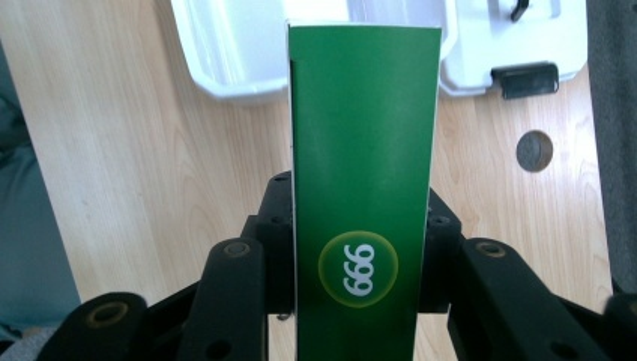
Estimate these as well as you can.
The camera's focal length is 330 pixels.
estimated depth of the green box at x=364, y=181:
0.068 m
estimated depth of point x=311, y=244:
0.072 m
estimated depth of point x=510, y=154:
0.377 m
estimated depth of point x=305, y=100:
0.064 m
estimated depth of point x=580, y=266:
0.406 m
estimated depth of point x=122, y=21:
0.300 m
